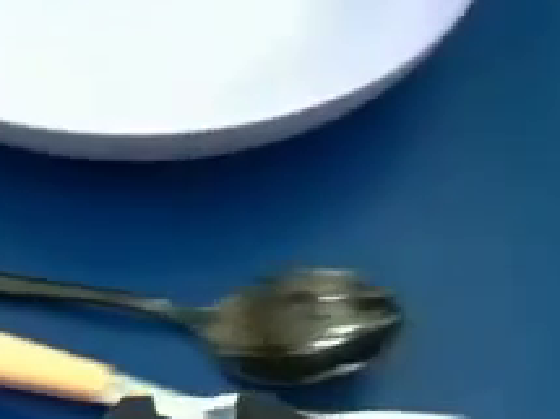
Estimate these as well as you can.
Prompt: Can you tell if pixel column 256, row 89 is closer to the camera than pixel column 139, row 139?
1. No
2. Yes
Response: 1

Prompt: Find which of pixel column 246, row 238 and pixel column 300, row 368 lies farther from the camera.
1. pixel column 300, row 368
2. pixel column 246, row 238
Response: 2

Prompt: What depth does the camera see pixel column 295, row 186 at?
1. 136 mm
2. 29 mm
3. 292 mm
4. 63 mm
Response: 3

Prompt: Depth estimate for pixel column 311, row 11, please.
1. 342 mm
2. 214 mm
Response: 1

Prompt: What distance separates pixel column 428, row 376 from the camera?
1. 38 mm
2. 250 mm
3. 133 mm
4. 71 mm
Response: 2

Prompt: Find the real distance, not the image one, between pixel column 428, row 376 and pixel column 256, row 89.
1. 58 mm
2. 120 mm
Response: 2

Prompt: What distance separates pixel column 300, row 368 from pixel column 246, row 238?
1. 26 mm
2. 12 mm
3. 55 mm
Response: 3

